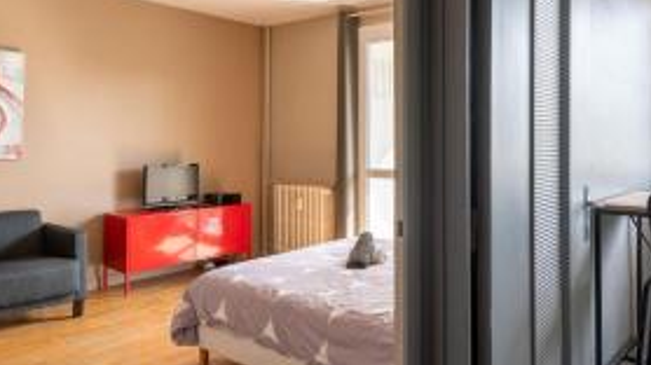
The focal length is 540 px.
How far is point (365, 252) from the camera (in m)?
3.076
